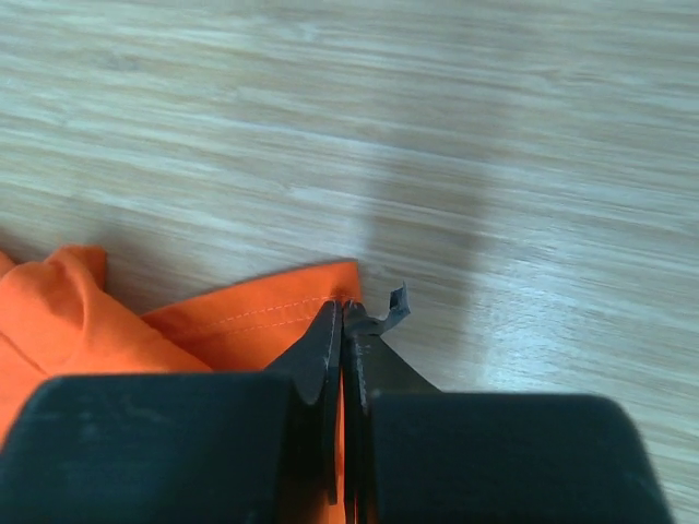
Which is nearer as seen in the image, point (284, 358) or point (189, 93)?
point (284, 358)

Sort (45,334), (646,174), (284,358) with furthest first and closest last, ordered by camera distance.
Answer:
(45,334) → (646,174) → (284,358)

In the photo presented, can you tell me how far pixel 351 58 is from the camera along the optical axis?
0.13 metres

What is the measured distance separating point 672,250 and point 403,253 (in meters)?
0.08

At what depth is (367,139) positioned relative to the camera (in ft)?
0.45

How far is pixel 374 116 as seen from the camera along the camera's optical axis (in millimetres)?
136

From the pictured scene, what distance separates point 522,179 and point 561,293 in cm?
3.8

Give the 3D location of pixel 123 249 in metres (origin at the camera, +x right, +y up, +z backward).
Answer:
(-0.090, 0.005, -0.169)

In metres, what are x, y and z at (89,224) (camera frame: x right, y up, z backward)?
(-0.105, 0.015, -0.170)

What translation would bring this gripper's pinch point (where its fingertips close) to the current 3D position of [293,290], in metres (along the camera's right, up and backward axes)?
(-0.018, 0.007, -0.003)

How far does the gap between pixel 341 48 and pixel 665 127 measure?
0.10 meters

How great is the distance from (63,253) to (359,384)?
0.13m

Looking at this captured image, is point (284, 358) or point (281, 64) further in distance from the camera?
point (281, 64)

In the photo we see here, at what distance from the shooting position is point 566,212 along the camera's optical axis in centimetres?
13.0

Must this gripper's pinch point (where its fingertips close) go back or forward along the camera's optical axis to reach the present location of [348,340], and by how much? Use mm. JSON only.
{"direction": "back", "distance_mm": 42}

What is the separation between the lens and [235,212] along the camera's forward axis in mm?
154

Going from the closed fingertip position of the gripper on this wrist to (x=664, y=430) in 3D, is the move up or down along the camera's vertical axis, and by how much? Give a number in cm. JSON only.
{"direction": "down", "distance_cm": 3.7}

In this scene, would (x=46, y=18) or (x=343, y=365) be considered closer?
(x=343, y=365)

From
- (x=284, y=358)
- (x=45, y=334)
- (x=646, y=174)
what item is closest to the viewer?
(x=284, y=358)

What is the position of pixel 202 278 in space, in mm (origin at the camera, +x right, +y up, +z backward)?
(-57, -7, -163)

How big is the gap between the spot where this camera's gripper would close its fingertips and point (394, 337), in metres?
0.02

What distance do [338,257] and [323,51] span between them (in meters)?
0.07

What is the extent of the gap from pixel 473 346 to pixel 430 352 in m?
0.01

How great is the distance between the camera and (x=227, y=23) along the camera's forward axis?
0.457ft

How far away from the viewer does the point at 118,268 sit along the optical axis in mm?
171

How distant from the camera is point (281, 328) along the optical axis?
0.510ft

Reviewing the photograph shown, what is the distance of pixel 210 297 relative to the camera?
16.0 centimetres
